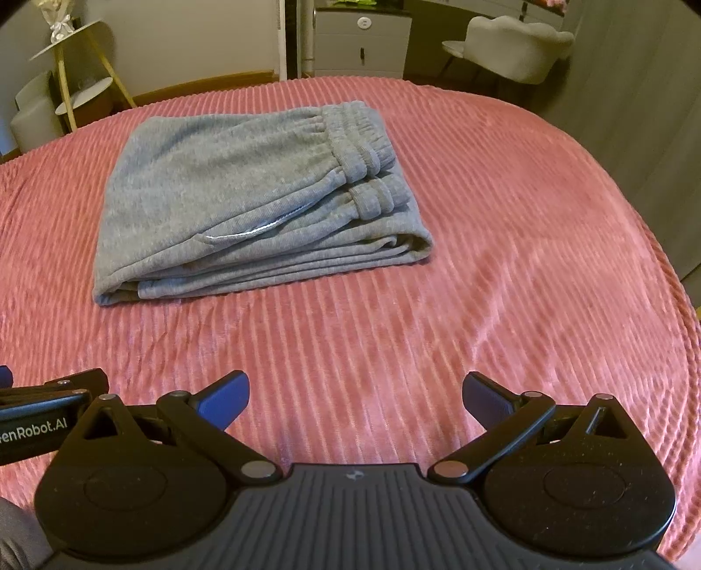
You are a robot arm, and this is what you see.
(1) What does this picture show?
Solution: A wrist or gripper camera looks over a black gripper with blue-tipped fingers at a folded garment on a ribbed cover, with furniture in the background.
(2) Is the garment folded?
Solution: Yes, the garment is folded.
(3) Using depth, how far is the point at 425,372 from the white cabinet seen at 363,39? Use a full sentence.
Solution: The estimated distance from the white cabinet seen at 363,39 to the point at 425,372 is 1.472 m.
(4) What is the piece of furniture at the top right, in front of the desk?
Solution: A pale chair
(5) So how far away from us is the point seen at 512,48 in this picture? Use a full sentence.
Solution: From the lens, the point seen at 512,48 is about 0.929 m away.
